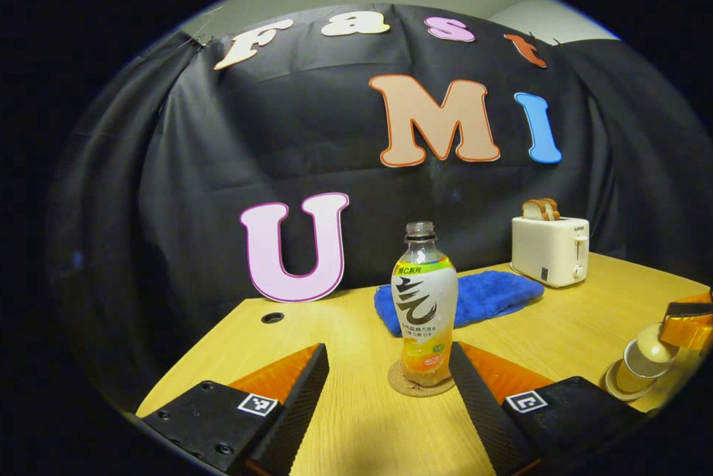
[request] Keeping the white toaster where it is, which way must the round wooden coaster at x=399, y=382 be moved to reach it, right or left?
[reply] Right.
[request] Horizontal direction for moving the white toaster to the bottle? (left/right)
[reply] Left.
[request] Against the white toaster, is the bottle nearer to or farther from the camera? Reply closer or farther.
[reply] Closer.
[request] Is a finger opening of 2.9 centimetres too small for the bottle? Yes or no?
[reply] Yes.
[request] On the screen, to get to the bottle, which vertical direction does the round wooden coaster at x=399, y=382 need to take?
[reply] Up.
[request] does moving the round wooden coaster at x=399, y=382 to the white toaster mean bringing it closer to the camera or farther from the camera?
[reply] Farther.
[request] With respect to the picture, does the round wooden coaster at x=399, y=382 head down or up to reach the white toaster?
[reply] Up.
